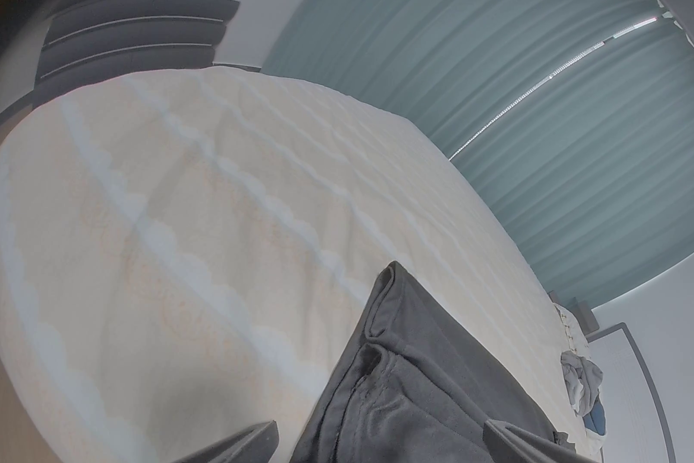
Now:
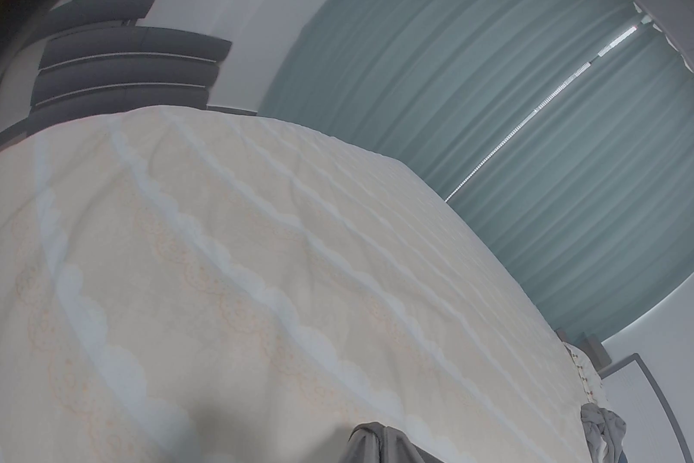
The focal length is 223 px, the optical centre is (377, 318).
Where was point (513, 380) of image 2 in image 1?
[493, 295]
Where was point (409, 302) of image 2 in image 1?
[416, 219]
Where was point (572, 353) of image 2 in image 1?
[561, 313]
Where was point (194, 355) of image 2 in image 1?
[309, 211]
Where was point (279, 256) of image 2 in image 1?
[339, 177]
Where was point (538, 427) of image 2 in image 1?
[513, 336]
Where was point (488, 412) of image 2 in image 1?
[470, 301]
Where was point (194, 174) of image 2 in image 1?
[274, 121]
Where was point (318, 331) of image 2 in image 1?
[366, 217]
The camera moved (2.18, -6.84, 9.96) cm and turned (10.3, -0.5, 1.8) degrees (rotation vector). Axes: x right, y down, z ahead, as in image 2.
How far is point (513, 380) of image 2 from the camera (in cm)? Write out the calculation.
In image 1: (493, 295)
Lens distortion: too large to triangulate
Depth by eye ≈ 28.3 cm
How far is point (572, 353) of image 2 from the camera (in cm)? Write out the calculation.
In image 1: (561, 313)
Lens distortion: too large to triangulate
Depth by eye ≈ 115.8 cm
